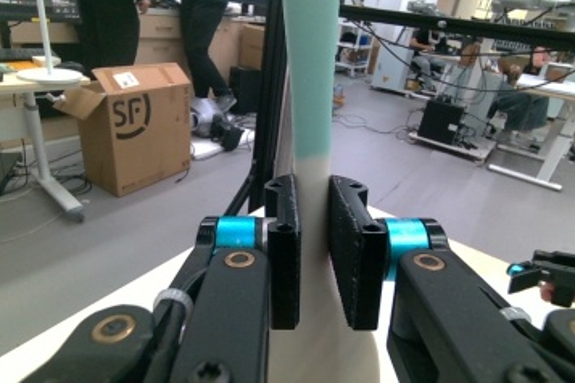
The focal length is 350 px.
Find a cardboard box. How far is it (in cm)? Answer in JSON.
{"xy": [129, 108], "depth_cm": 167.6}
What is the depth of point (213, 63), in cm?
280.9
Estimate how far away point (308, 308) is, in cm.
9.9
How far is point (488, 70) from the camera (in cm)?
309.3
